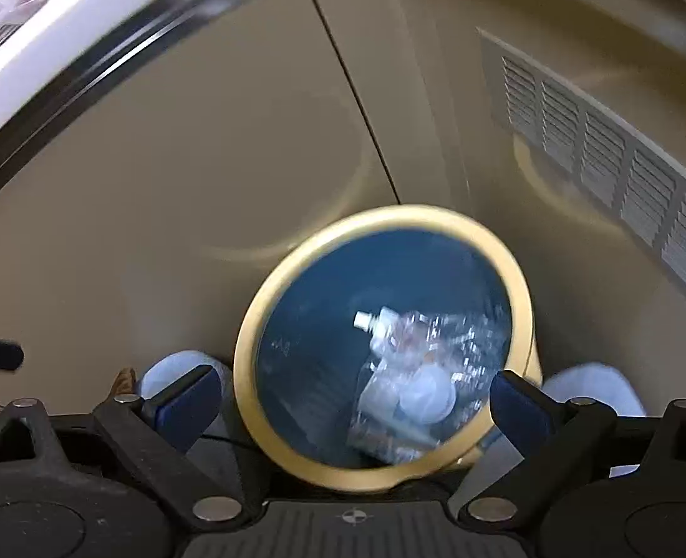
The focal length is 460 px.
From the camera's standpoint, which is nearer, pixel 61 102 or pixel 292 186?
pixel 61 102

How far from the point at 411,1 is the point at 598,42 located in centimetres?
18.5

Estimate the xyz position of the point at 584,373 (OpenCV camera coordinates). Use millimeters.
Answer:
(220, 88, 379)

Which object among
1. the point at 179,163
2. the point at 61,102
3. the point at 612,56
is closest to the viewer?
the point at 612,56

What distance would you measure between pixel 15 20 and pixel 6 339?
398 millimetres

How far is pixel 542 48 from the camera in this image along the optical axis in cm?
22.8

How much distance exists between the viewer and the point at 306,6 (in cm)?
31.6

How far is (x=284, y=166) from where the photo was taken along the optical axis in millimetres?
433

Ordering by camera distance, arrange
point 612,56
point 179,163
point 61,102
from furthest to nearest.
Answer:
1. point 179,163
2. point 61,102
3. point 612,56

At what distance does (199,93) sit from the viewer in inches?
13.39

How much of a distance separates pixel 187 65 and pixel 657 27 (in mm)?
311

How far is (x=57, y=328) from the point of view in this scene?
415 mm

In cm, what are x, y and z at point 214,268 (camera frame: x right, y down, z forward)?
(-13.8, -1.1, 48.7)

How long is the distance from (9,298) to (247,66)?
0.298 meters

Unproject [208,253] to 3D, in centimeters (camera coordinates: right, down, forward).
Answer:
(-13.9, -2.6, 46.8)

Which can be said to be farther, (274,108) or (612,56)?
(274,108)

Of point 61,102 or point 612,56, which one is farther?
point 61,102

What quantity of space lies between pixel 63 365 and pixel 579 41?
0.554 metres

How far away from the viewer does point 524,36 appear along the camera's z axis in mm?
236

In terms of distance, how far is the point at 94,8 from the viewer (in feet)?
0.769

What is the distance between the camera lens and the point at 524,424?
10.2cm

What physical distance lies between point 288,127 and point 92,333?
11.88 inches

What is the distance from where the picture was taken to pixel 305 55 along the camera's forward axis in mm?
353
